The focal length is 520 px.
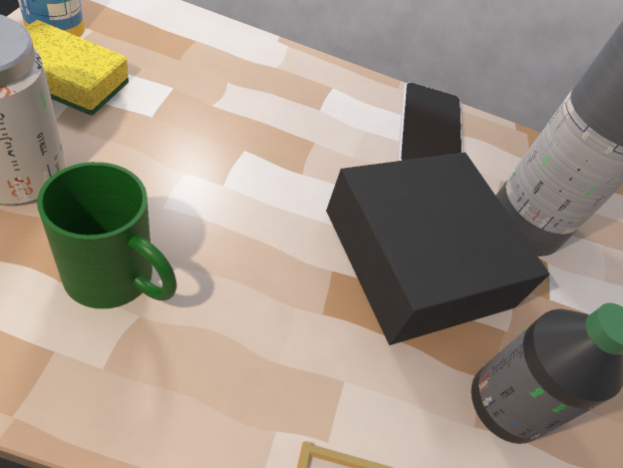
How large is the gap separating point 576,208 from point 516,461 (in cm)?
23.2

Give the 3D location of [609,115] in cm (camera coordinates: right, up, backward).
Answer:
(23.8, 9.5, -40.2)

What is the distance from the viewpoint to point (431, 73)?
0.864 metres

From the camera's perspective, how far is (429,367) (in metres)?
0.431

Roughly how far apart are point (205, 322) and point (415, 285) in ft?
0.553

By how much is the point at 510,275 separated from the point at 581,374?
0.381 ft

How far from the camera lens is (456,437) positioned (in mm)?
400

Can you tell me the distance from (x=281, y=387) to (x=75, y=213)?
8.04 inches

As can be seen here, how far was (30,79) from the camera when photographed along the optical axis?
1.235ft

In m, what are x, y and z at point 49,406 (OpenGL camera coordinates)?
(-0.177, -0.116, -0.359)

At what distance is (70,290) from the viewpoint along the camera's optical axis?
0.397 metres

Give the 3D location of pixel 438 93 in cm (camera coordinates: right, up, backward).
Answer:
(16.4, 18.1, -66.0)

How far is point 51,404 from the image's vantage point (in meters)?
0.360

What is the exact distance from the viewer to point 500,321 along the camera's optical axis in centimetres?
47.4

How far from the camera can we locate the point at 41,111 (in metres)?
0.399

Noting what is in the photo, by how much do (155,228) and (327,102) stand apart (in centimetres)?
26.6

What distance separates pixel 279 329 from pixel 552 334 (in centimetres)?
20.7

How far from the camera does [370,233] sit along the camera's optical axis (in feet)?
1.419
